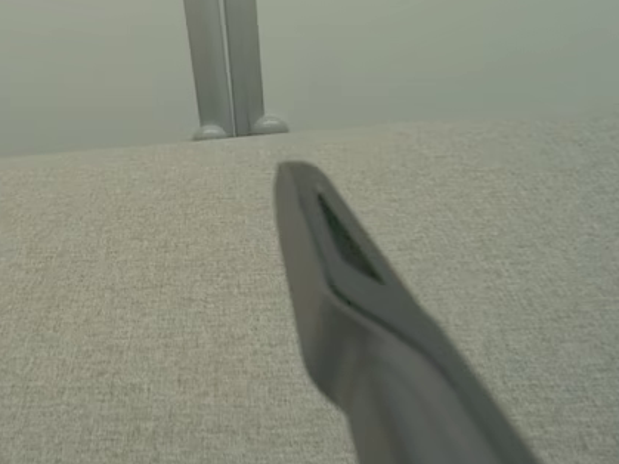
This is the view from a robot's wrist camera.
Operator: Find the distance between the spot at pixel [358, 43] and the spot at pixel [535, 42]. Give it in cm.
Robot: 17 centimetres
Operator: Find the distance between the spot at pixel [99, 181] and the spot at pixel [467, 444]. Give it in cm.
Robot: 40 centimetres
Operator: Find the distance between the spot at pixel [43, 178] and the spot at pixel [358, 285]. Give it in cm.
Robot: 40 centimetres
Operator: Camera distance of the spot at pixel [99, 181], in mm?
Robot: 447 millimetres
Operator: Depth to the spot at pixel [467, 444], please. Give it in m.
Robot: 0.08 metres
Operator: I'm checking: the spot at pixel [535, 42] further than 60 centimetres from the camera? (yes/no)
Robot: yes
